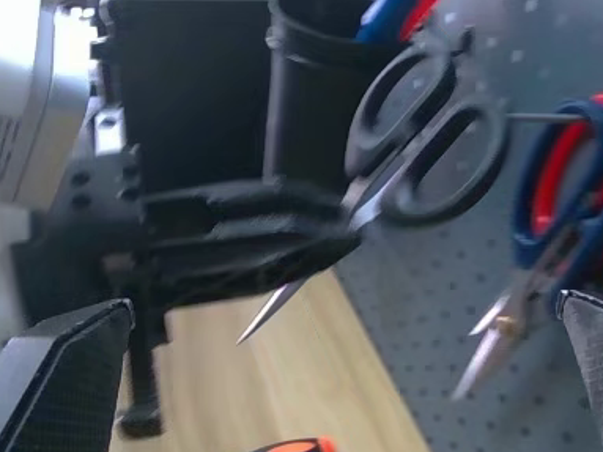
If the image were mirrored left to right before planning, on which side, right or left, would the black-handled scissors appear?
Left
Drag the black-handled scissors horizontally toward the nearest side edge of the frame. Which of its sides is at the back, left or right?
Left
